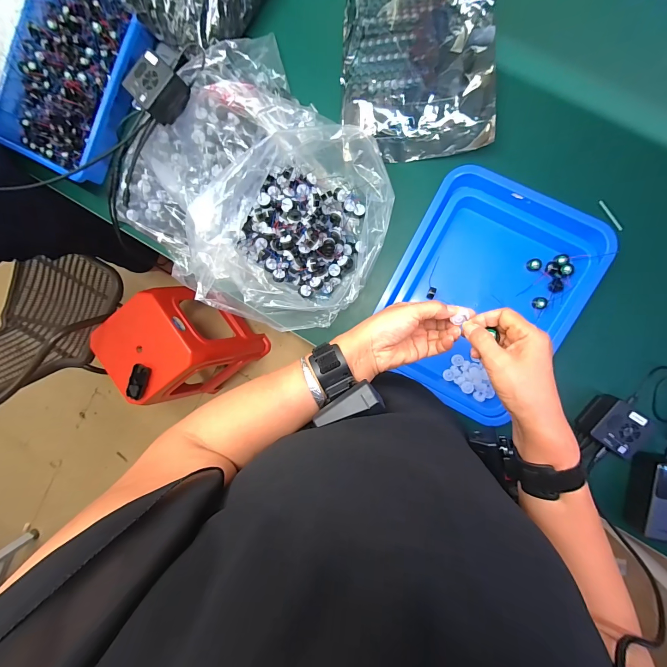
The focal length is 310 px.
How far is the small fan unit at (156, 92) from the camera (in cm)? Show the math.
Edges: (133, 66), (183, 111)
True size ≈ 11.3 cm
Size in pixels = √((183 - 133)² + (111 - 66)²) = 67 px
Distance = focal length × true size / size in pixels = 310 × 11.3 / 67 = 52.3 cm
